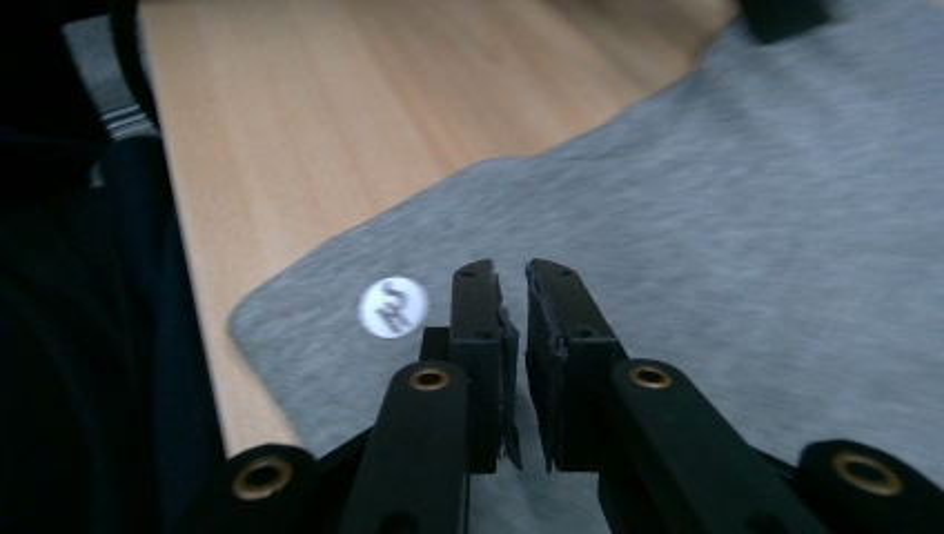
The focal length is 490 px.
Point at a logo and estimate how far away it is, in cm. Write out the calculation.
Position in the image: (392, 305)
Endpoints: (359, 307), (428, 307)
Span in pixels = 428 - 359 = 69 px
Actual span ≈ 1.9 cm
Depth = focal length * actual span / span in pixels = 490 * 1.9 / 69 = 13.5 cm
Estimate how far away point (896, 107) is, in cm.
15.9
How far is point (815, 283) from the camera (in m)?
0.127
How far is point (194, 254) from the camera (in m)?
0.146
